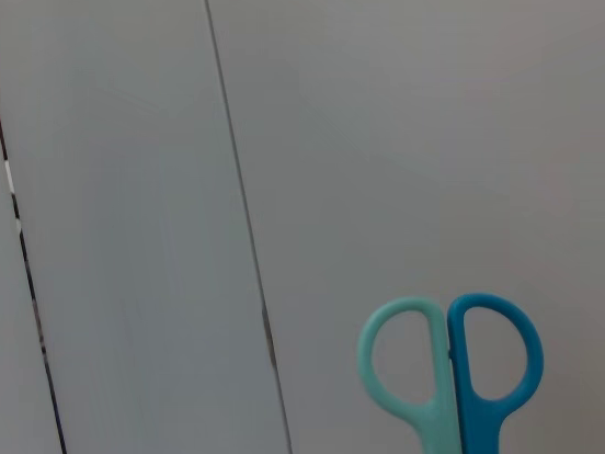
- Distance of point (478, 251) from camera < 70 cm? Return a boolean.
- true
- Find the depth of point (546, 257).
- 33.6 cm
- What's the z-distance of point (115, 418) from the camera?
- 70.0 cm
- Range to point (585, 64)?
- 30.4 cm
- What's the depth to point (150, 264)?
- 59.9 cm
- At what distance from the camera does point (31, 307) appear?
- 79.0 cm
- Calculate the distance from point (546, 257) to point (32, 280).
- 62.9 cm
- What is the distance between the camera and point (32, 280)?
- 78.5 cm
